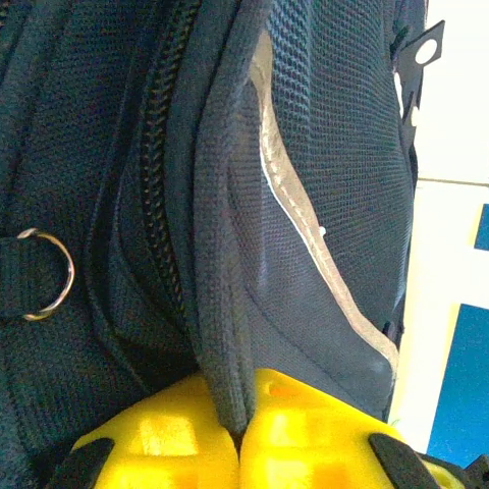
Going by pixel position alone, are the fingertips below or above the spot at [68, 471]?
The fingertips appear above the spot at [68, 471] in the picture.
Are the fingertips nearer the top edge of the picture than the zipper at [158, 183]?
No.
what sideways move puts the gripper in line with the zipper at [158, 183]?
About 15 mm left, I think.
